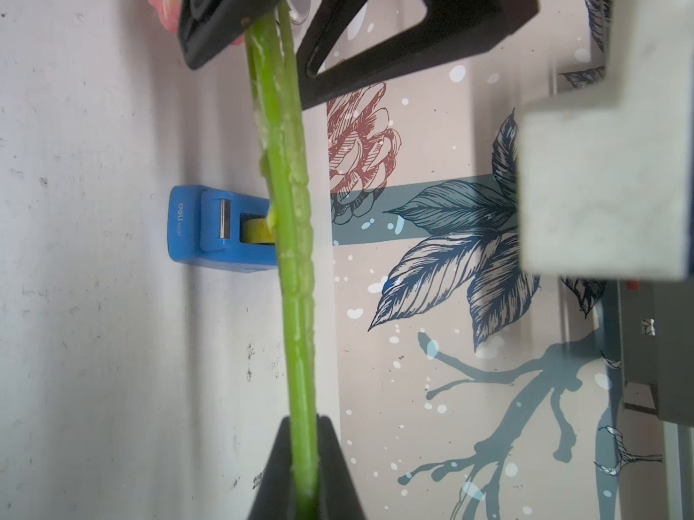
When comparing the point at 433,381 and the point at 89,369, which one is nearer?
the point at 89,369

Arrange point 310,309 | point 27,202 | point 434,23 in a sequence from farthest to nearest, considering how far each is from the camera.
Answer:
point 27,202
point 434,23
point 310,309

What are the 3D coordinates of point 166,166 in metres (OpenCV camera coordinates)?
(-0.130, -0.063, 0.209)

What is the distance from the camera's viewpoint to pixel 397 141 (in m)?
0.541

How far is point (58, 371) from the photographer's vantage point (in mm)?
143

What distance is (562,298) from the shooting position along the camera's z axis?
488 millimetres

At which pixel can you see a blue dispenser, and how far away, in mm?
(218, 228), 202 mm

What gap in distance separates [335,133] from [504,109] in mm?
261

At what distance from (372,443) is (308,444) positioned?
0.559 meters

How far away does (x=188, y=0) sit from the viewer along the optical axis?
8.8 cm

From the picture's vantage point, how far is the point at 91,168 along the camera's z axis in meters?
0.160

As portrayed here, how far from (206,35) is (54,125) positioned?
0.126m

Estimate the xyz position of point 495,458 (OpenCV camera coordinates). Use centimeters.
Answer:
(21.7, 27.8, 51.5)

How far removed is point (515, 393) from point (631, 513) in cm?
17.5

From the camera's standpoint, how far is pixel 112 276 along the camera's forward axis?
170 mm

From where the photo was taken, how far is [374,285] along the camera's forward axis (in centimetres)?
55.8

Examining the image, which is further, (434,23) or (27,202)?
(27,202)

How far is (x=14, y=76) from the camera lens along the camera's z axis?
0.126 meters
